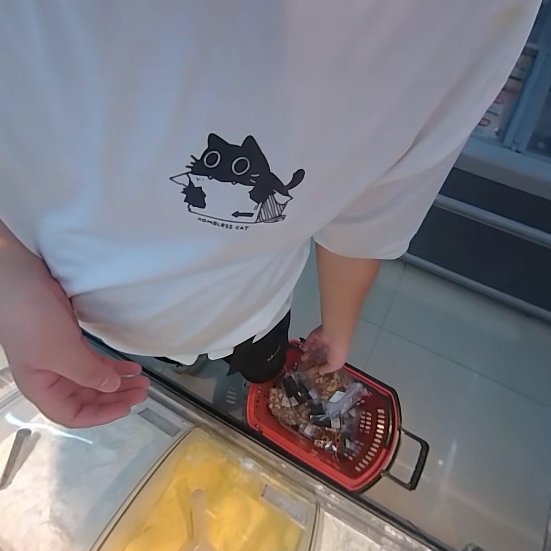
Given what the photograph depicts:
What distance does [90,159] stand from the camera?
19.0cm

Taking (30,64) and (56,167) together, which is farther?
(56,167)

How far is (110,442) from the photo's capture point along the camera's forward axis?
25.30 inches

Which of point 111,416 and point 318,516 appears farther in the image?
point 318,516

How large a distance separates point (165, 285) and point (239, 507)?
2.002 ft

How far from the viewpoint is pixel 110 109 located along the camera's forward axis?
0.16 m

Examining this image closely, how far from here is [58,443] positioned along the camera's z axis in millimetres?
610

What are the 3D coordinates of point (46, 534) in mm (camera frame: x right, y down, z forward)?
(-375, 424, 522)

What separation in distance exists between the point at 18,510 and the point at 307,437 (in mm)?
858

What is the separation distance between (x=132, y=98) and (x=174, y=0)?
1.80 inches

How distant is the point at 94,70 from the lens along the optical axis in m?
0.15

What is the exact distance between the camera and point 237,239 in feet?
0.82

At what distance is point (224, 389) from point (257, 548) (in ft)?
2.48

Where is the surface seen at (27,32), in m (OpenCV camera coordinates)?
(-0.107, -0.105, 0.138)

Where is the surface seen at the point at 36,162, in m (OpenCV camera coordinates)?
(-0.146, -0.069, 0.195)

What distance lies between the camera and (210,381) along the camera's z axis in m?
1.36

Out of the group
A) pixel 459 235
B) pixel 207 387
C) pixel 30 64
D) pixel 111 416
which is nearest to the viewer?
pixel 30 64

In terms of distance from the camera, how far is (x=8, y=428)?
62.5 centimetres

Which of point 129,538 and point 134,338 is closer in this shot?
point 134,338

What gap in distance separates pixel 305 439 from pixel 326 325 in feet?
2.47

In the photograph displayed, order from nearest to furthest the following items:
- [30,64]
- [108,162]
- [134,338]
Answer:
[30,64] < [108,162] < [134,338]

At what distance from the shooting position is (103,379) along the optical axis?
0.939 ft

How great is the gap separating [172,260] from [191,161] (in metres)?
0.11
